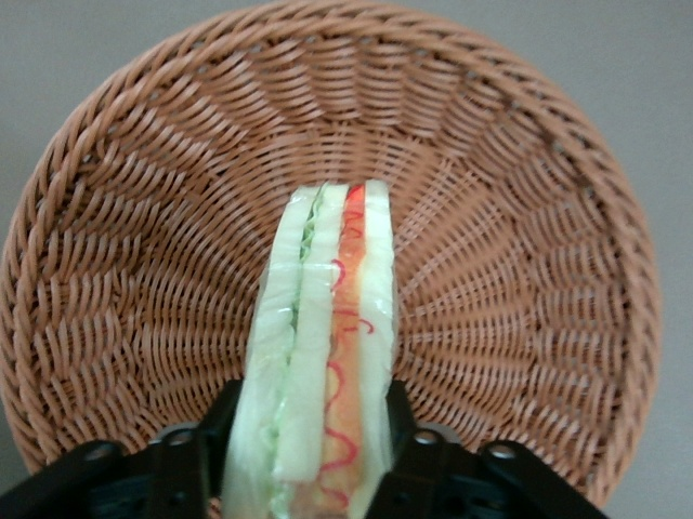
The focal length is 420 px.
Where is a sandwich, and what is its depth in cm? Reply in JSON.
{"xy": [325, 324], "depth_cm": 14.1}
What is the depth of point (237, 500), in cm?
11.3
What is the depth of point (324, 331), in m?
0.140
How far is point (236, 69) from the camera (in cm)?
18.1
